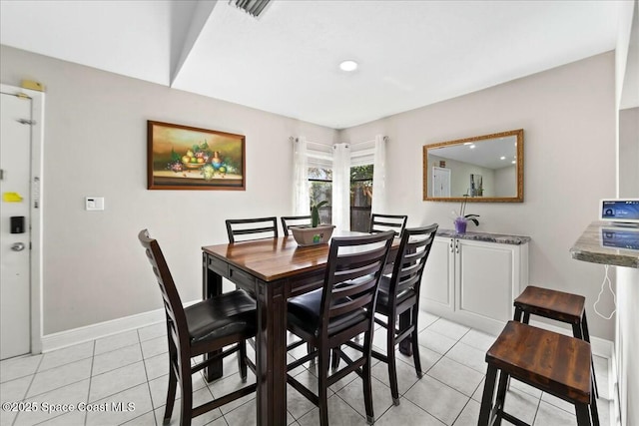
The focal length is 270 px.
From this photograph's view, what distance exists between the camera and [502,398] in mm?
1429

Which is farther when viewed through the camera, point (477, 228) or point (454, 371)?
point (477, 228)

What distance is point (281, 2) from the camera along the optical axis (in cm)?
163

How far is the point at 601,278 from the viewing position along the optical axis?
219 cm

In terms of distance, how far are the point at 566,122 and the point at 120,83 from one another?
4.11m

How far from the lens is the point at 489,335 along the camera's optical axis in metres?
2.53

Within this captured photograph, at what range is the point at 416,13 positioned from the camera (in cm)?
171

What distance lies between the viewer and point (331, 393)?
1789mm

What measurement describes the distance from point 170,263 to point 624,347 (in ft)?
11.6

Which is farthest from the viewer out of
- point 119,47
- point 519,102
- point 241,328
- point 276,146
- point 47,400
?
point 276,146

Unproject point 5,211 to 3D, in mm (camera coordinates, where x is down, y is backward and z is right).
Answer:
(-16, -2100, -2478)

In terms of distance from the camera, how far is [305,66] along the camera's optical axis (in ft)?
7.88

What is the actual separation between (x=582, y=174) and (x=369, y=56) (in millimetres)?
2075

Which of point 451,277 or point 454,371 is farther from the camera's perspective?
point 451,277

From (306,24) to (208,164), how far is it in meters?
1.88

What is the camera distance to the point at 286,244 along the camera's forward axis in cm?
214

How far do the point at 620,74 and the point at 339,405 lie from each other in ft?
8.94

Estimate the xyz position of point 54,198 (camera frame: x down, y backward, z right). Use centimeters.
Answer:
(-13, -227, -226)

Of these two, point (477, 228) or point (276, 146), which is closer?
point (477, 228)

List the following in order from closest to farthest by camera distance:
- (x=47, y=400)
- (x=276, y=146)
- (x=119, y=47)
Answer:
(x=47, y=400) → (x=119, y=47) → (x=276, y=146)

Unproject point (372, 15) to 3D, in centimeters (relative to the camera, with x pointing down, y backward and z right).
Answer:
(-129, -174, 35)

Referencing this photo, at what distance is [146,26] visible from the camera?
2.07 meters

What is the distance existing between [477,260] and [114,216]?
3.55 metres
